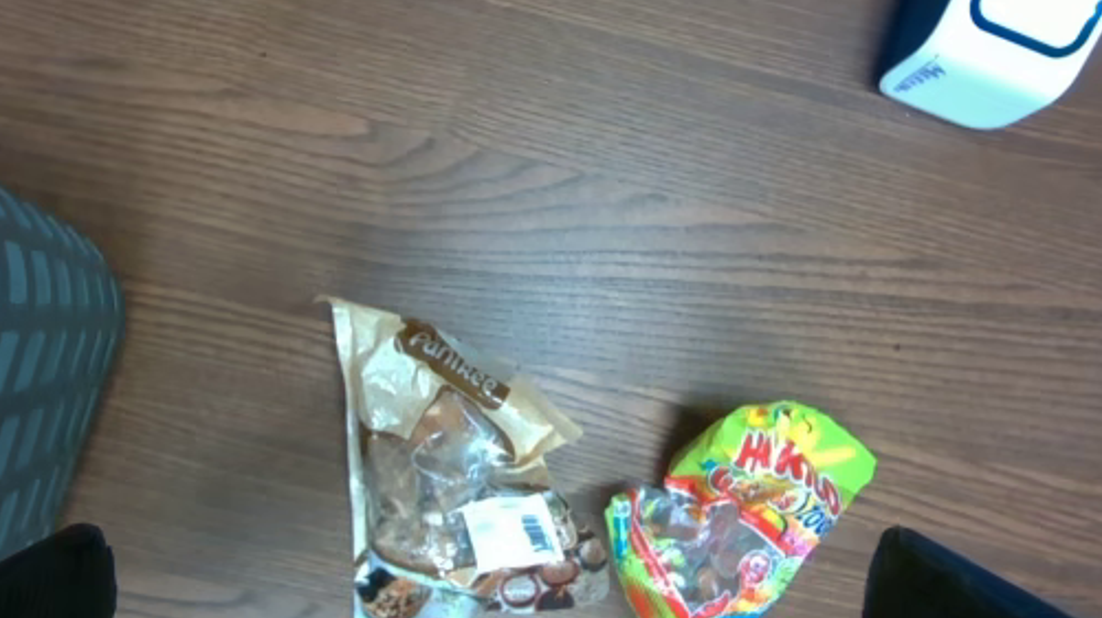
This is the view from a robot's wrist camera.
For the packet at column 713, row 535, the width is 0.093 meters.
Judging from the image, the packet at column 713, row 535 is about 0.155 meters long.
